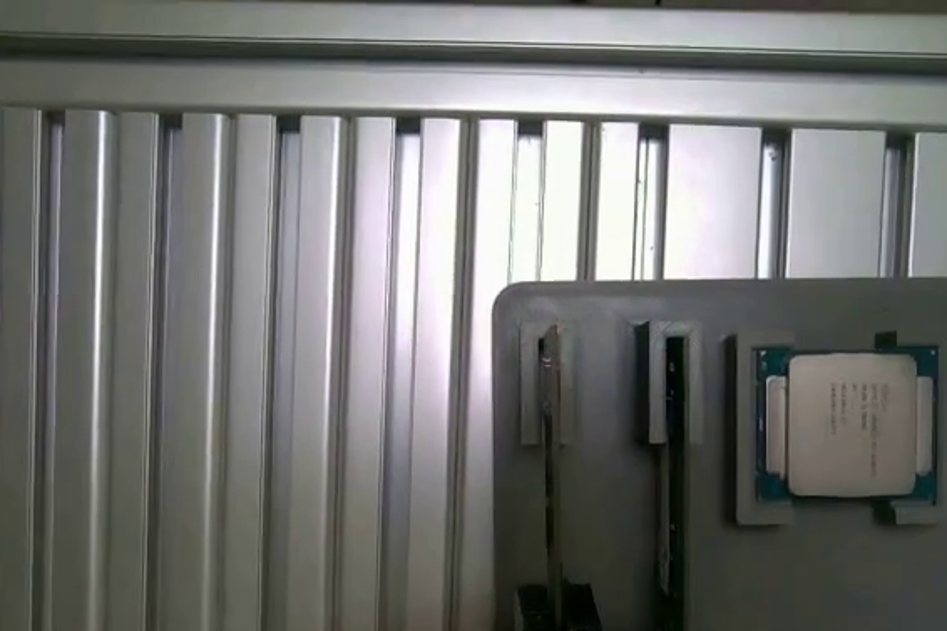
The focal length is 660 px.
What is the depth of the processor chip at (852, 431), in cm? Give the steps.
Real span ≈ 4.2 cm
Edge pixels: (852, 353), (852, 497)
Apparent span = 497 − 353 = 144 px
Depth = focal length × real span ÷ apparent span = 660 × 4.2 ÷ 144 = 19.2 cm
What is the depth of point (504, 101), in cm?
21.4
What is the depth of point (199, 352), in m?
0.219
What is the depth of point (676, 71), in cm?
21.3
